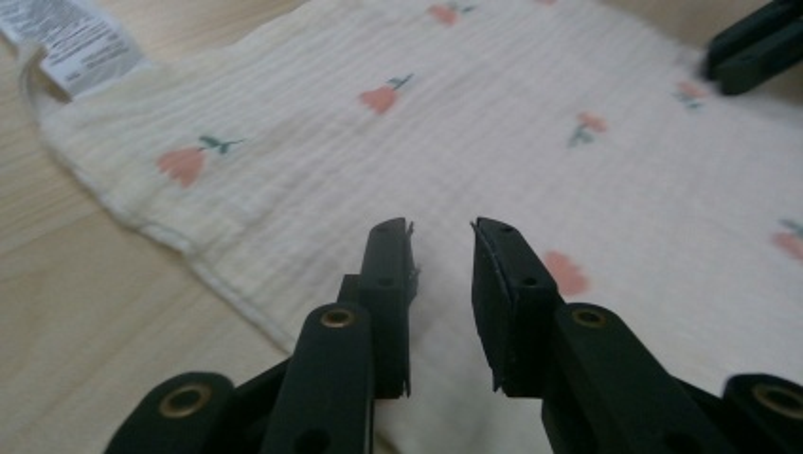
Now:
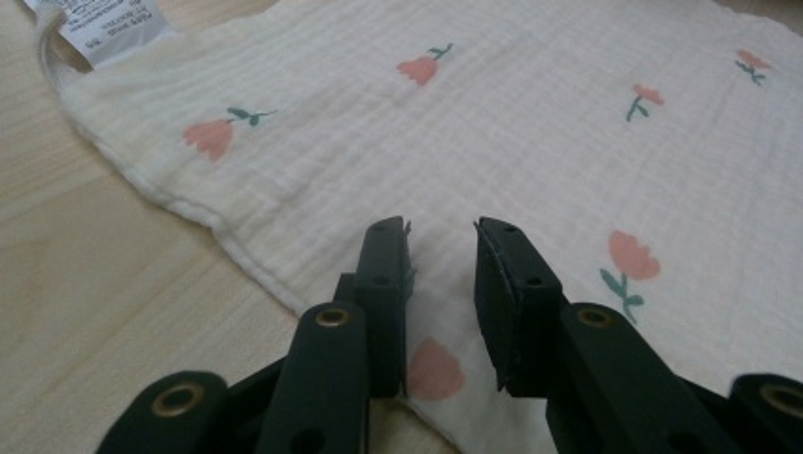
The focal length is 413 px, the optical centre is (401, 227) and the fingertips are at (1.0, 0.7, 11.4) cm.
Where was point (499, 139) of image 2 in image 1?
[451, 164]
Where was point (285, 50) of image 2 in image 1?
[255, 80]
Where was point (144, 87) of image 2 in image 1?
[120, 117]
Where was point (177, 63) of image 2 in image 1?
[152, 93]
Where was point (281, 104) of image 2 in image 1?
[249, 133]
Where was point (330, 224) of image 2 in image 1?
[291, 245]
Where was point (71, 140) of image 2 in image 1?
[62, 174]
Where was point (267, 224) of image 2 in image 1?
[233, 247]
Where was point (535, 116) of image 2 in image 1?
[486, 143]
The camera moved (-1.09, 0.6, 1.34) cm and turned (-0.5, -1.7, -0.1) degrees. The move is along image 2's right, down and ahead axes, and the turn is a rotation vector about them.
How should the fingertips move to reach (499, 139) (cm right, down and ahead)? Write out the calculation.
Same point in image 1: (451, 164)
Lens distortion: small
Corrected for the turn = (451, 164) rotated by (0.5, 1.7, 0.1) degrees = (464, 160)
Shift in x = 464 - 499 = -35 px
Pixels from centre = 464 - 401 = 63 px
Depth = (focal length · move right - pixels from centre · move ahead) / shift = (413 · (-1.09) - 63 · 1.34) / (-35) = (-450.17 - 84.42) / (-35) = -534.59 / (-35) = 15.3 cm
Right of the camera = (x - centre x) · depth / focal length = (499 - 401) · 15.3 / 413 = 3.6 cm
Down from the camera = (y - centre y) · depth / focal length = (139 - 227) · 15.3 / 413 = -3.3 cm
From the fingertips = (right, down, depth) - fingertips = (3.6, -3.3, 15.3) - (1.0, 0.7, 11.4) = (2.6, -4.0, 3.9) cm
Is that point where the fingertips would close? no
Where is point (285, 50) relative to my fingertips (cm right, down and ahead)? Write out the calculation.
Same point in image 1: (255, 80)
Lens distortion: small
Corrected for the turn = (255, 80) rotated by (0.5, 1.7, 0.1) degrees = (268, 77)
Shift in y = 77 - 50 = 27 px
Pixels from centre = 77 - 227 = -150 px
Depth = (focal length · move down - pixels from centre · move ahead) / shift = (413 · 0.6 - (-150) · 1.34) / 27 = (247.8 - (-201)) / 27 = 448.8 / 27 = 16.6 cm
Right of the camera = (x - centre x) · depth / focal length = (285 - 401) · 16.6 / 413 = -4.7 cm
Down from the camera = (y - centre y) · depth / focal length = (50 - 227) · 16.6 / 413 = -7.1 cm
From the fingertips = (right, down, depth) - fingertips = (-4.7, -7.1, 16.6) - (1.0, 0.7, 11.4) = (-5.7, -7.8, 5.2) cm
Is that point where the fingertips would close? no
